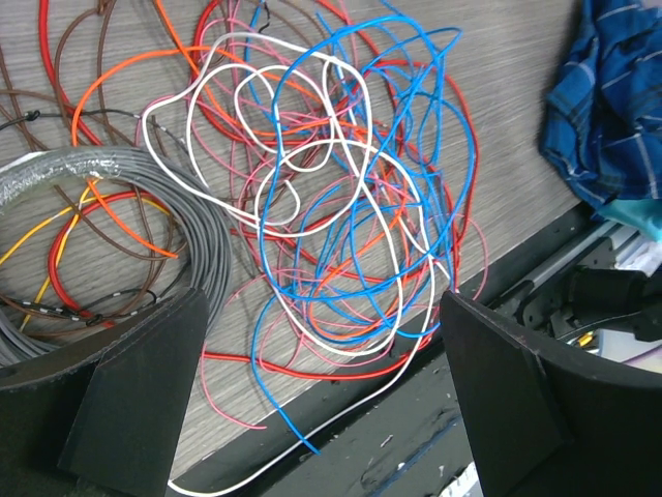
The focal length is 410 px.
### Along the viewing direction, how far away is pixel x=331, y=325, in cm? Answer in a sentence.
Pixel x=331, y=325 appears at a camera distance of 27.7 cm.

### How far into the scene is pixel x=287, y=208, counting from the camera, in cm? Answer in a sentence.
The depth at pixel x=287, y=208 is 25.9 cm.

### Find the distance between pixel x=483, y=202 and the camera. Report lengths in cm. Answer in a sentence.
The distance between the lens and pixel x=483, y=202 is 36.6 cm.

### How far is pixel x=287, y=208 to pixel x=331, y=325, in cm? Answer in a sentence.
Going straight from pixel x=287, y=208 to pixel x=331, y=325 covers 8.5 cm.

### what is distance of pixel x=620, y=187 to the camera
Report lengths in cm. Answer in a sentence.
In this image, the depth of pixel x=620, y=187 is roughly 43.2 cm.

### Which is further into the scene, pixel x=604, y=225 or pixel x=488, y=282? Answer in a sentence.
In terms of distance to the camera, between pixel x=604, y=225 and pixel x=488, y=282 the larger belongs to pixel x=604, y=225.

